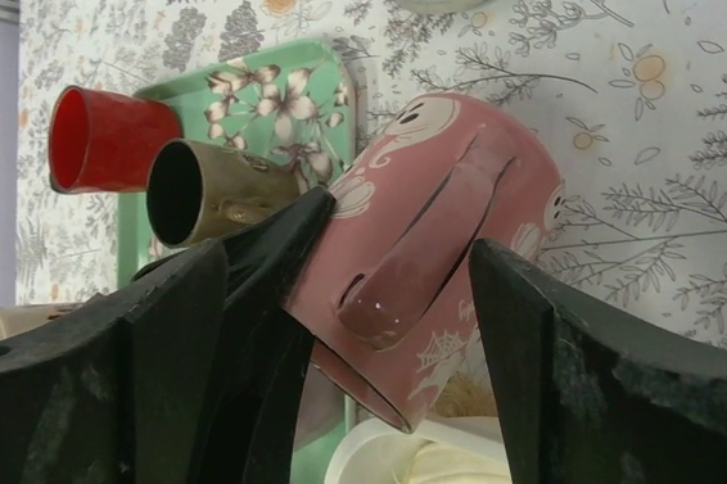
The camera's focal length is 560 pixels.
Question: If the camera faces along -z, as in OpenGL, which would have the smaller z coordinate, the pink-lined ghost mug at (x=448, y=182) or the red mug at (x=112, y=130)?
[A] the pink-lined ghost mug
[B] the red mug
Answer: B

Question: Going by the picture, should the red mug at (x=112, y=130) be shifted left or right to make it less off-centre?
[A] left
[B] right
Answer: B

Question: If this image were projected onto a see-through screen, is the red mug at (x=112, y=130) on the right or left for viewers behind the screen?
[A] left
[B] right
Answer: B

